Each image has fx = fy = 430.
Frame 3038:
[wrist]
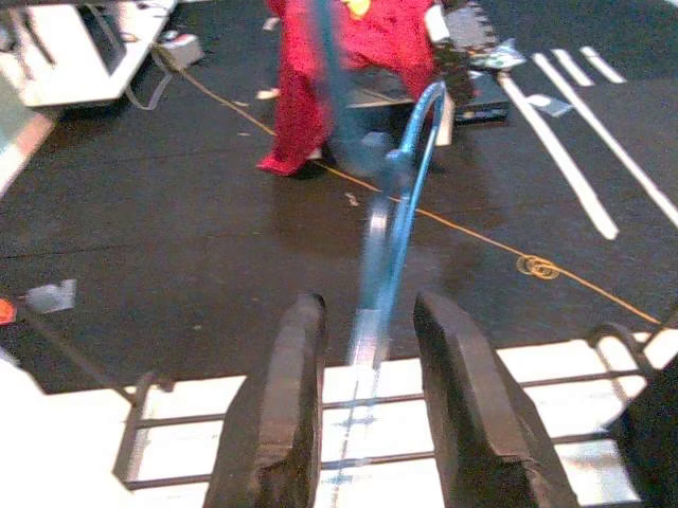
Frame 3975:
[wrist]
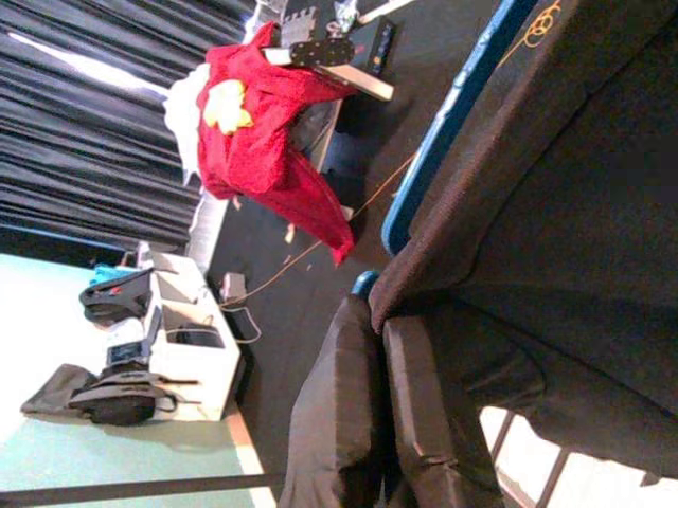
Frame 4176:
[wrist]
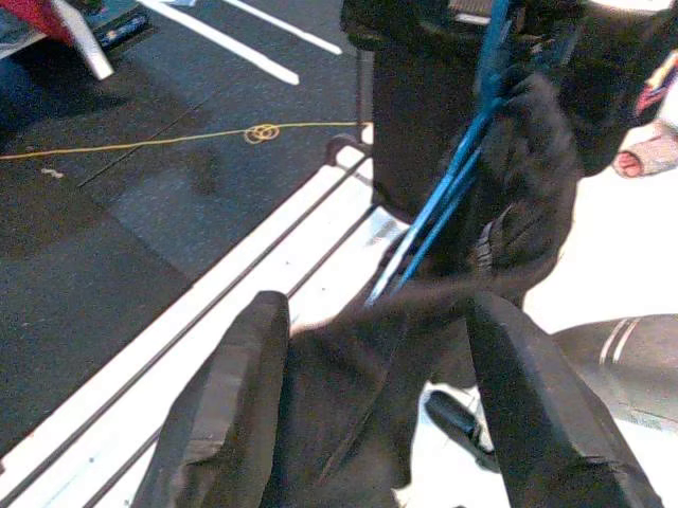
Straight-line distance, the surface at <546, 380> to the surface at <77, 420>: 97cm.
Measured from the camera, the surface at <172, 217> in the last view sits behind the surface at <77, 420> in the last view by 23cm.
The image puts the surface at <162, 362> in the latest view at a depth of 88cm.
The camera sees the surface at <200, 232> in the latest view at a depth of 103cm.
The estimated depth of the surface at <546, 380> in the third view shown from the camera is 7cm.
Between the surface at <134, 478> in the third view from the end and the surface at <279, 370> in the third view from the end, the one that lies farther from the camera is the surface at <134, 478> in the third view from the end.
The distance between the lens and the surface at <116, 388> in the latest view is 86cm.
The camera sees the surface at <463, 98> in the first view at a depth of 107cm.
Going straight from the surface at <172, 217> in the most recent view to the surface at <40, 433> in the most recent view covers 52cm.
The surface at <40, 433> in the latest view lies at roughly 81cm from the camera.
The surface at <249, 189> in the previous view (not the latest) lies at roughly 128cm from the camera.
